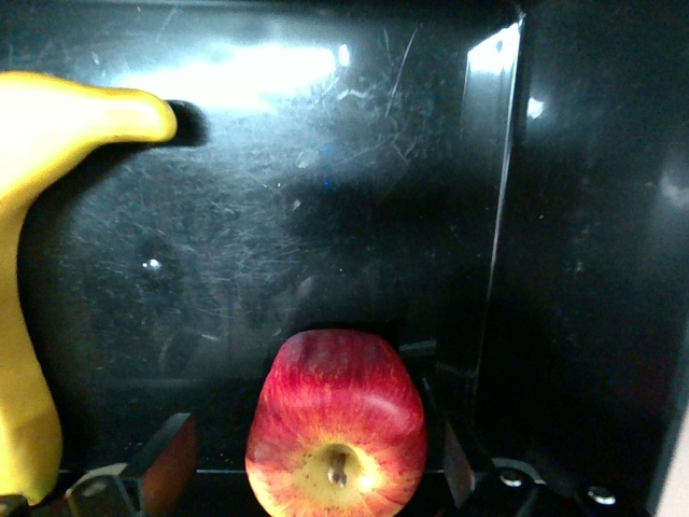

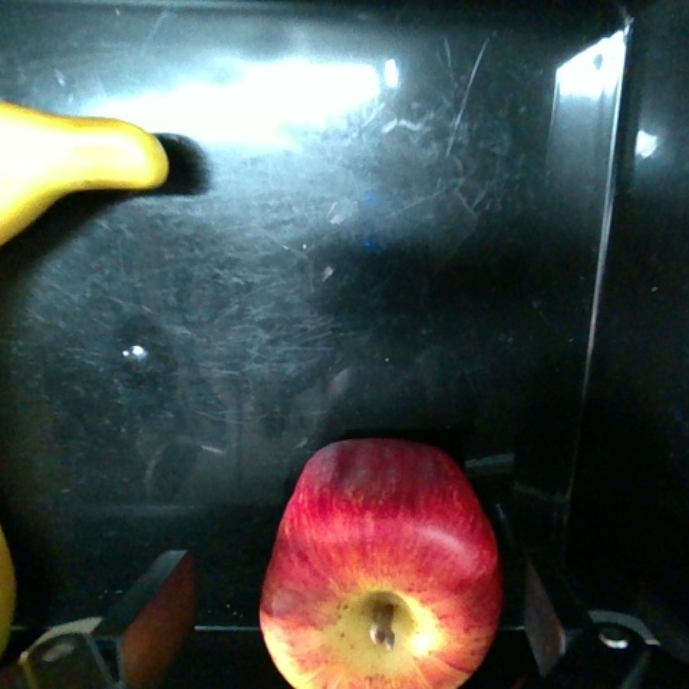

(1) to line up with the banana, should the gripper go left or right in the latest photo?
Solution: Left
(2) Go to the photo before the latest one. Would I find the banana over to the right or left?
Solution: Left
